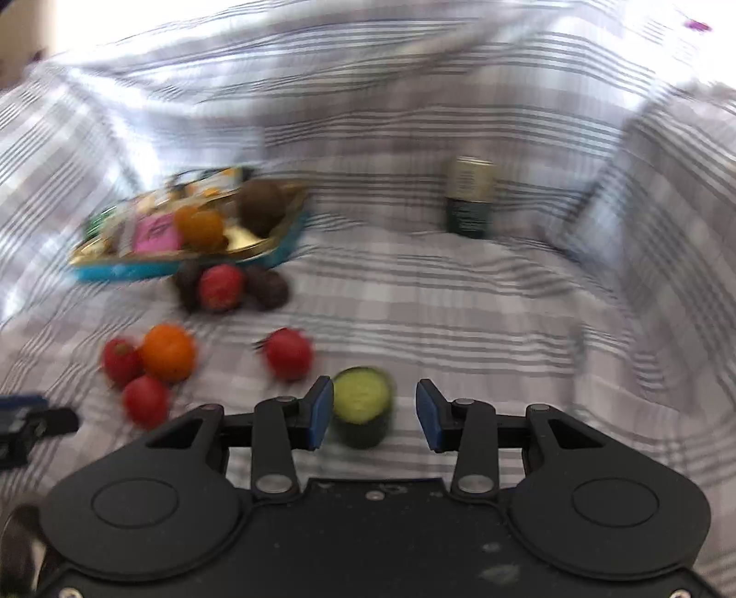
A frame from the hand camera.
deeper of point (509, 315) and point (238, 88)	point (238, 88)
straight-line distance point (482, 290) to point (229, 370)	22.5 cm
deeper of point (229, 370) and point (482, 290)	point (482, 290)
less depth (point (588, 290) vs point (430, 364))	point (430, 364)
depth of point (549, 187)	36.2 cm
